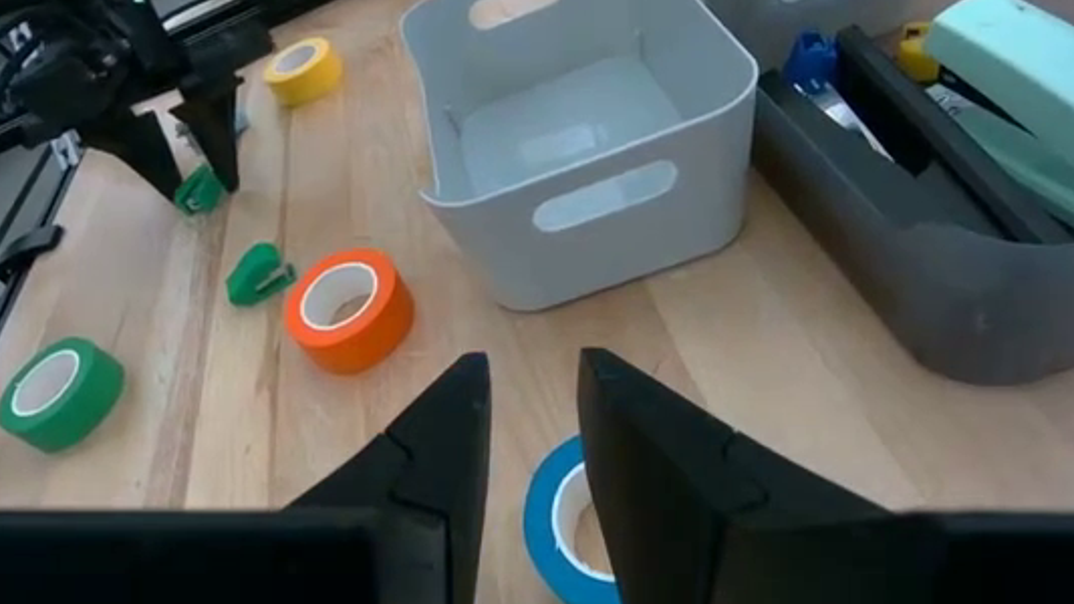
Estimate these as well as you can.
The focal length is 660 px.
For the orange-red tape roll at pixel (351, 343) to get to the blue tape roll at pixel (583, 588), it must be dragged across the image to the right.
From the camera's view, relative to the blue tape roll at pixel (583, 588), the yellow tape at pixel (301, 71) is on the left.
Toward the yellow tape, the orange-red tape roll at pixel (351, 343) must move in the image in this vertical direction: up.
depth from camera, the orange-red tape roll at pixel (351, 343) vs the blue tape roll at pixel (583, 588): farther
